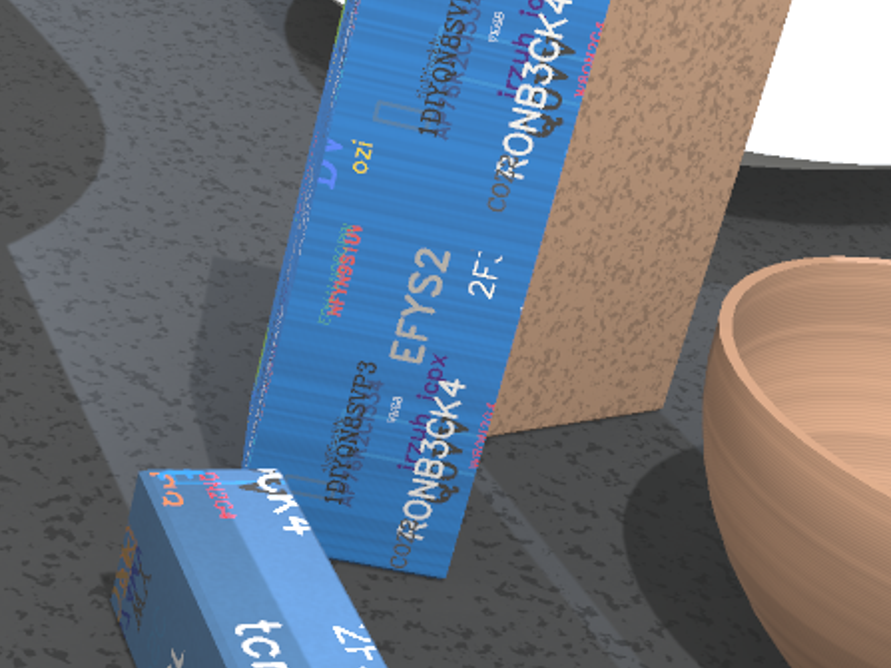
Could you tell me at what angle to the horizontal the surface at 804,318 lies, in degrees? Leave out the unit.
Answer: 82
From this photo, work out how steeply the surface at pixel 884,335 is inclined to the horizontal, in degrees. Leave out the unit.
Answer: 78
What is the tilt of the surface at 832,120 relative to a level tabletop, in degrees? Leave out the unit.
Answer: 0
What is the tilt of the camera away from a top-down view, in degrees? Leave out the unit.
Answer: 64
